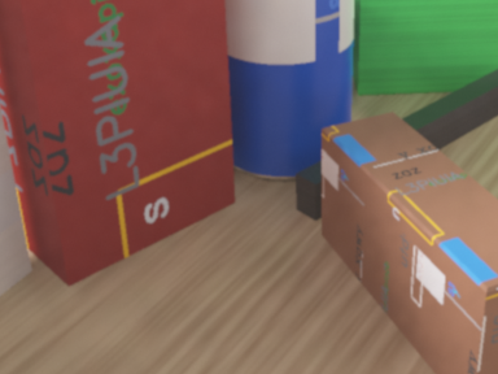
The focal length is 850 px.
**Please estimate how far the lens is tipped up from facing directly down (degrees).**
57°

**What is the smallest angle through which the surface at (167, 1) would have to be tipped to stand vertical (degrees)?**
0°

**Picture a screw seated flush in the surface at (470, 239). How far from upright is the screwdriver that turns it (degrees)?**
0°

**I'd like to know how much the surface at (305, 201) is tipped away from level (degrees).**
90°

